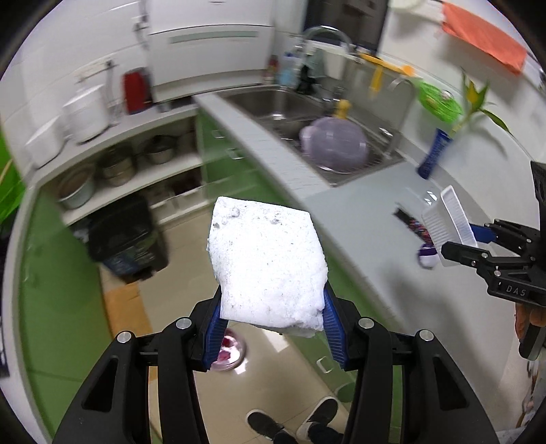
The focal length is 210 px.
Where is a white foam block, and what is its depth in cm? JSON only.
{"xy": [266, 263], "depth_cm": 10.1}
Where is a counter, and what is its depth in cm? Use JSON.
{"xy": [355, 208], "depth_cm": 41.9}
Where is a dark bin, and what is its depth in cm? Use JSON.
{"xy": [128, 236], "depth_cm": 83.0}
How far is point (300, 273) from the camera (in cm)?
10.1
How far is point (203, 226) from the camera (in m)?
1.357
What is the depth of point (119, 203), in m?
0.937
